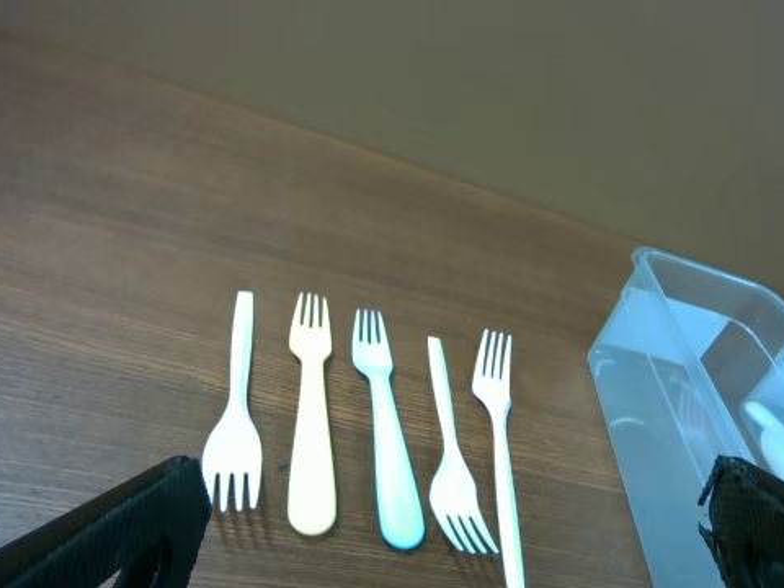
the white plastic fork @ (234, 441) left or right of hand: left
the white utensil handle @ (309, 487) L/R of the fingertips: left
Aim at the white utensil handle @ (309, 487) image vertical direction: down
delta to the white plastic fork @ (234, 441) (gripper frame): 4.4 inches left; 4.3 inches down; 5.2 inches forward
